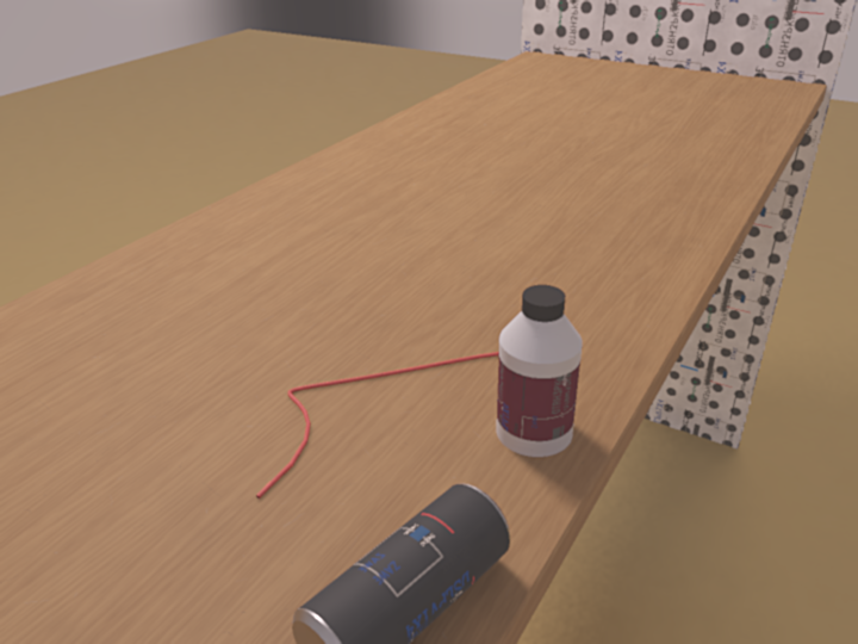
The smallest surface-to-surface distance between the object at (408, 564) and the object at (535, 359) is 87 millimetres.
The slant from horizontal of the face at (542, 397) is 90°.
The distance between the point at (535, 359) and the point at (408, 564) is 172 millimetres.
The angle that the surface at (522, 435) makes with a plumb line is 1°.
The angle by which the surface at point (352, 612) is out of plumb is 73°.
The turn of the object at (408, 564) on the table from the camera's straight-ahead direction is 44°.
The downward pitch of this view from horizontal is 32°.
